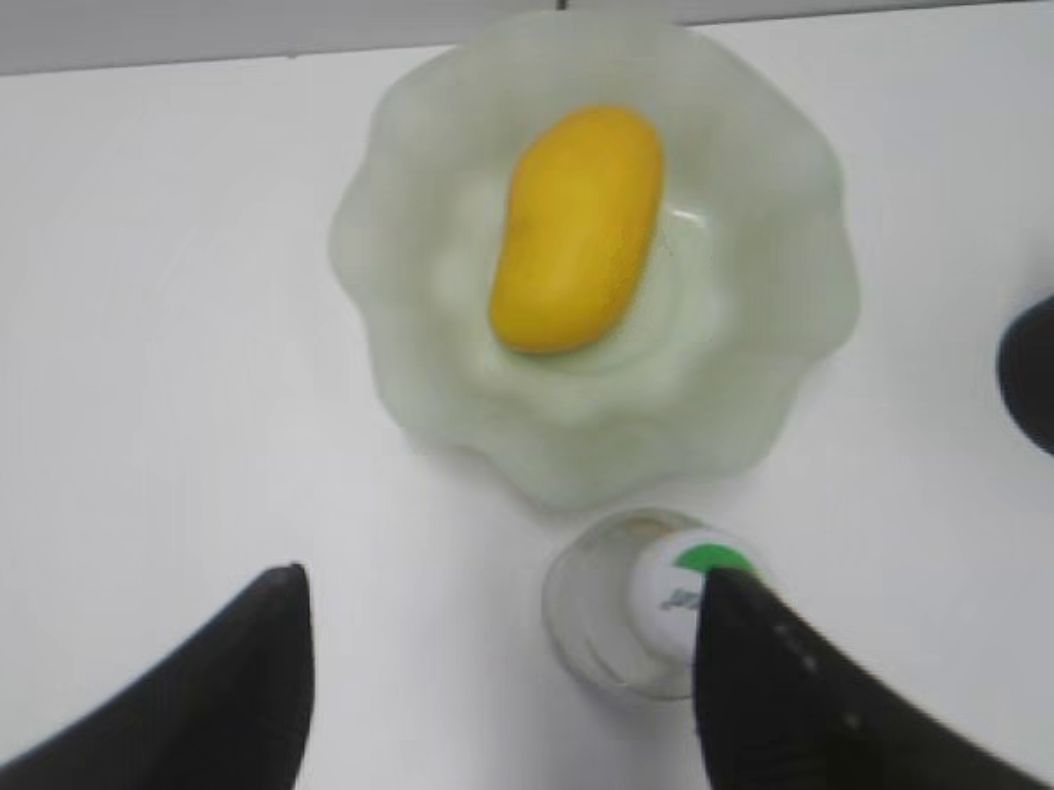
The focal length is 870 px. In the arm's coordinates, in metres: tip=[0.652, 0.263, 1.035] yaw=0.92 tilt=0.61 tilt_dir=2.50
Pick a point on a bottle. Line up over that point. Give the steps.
Bottle: at (664, 564)
Where the gripper would land: (495, 625)
Offset right in the picture ≈ 0.039 m
Offset up in the picture ≈ 0.017 m
Picture right, in the arm's axes = (cos(yaw), sin(yaw)) = (cos(0.92), sin(0.92)) = (0.606, 0.796)
Picture up, in the arm's axes = (-sin(yaw), cos(yaw)) = (-0.796, 0.606)
Move = offset right × picture right + offset up × picture up = 0.039 × (0.606, 0.796) + 0.017 × (-0.796, 0.606) = (0.010, 0.041) m
Goal = tip + move = (0.652, 0.263) + (0.010, 0.041) = (0.662, 0.304) m
Length of the move = √(0.010² + 0.041²) = 0.042 m
Lined up before the move (within 0.02 m)? 0.042 ≥ 0.02, so no
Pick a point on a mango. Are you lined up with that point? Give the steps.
Mango: at (584, 191)
Where the gripper would land: (495, 625)
Offset right in the picture ≈ 0.034 m
Offset up in the picture ≈ 0.168 m
Picture right, in the arm's axes = (cos(yaw), sin(yaw)) = (cos(0.92), sin(0.92)) = (0.606, 0.796)
Picture up, in the arm's axes = (-sin(yaw), cos(yaw)) = (-0.796, 0.606)
Move = offset right × picture right + offset up × picture up = 0.034 × (0.606, 0.796) + 0.168 × (-0.796, 0.606) = (-0.113, 0.129) m
Goal = tip + move = (0.652, 0.263) + (-0.113, 0.129) = (0.539, 0.392) m
Length of the move = √((-0.113)² + 0.129²) = 0.171 m
Lined up (within 0.02 m)? 0.171 ≥ 0.02, so no
